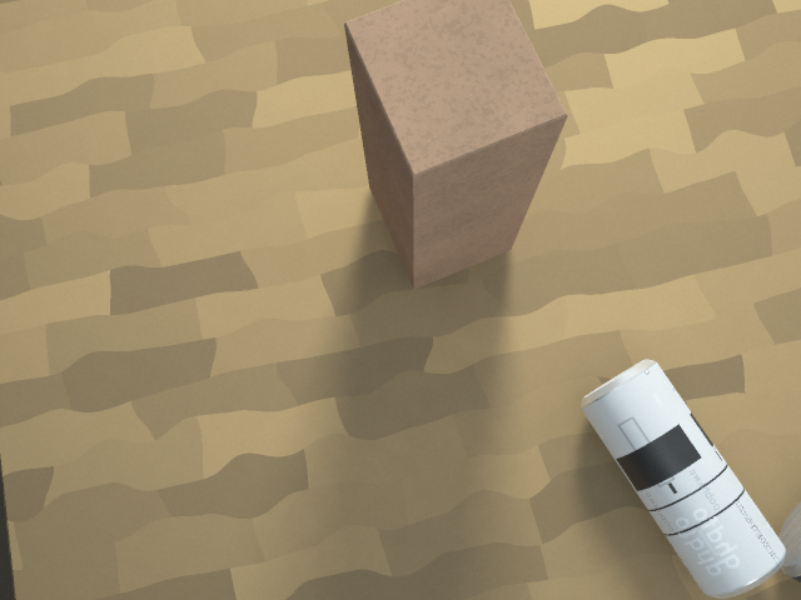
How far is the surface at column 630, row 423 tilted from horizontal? 30 deg
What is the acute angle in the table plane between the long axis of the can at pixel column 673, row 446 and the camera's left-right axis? 59 deg
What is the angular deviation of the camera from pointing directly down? 13 deg
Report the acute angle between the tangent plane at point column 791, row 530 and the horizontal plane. 90 deg
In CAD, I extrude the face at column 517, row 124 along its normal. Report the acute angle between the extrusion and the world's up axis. 0 deg
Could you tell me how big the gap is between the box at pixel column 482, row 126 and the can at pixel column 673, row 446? 11 cm
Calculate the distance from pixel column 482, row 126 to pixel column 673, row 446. 23 cm
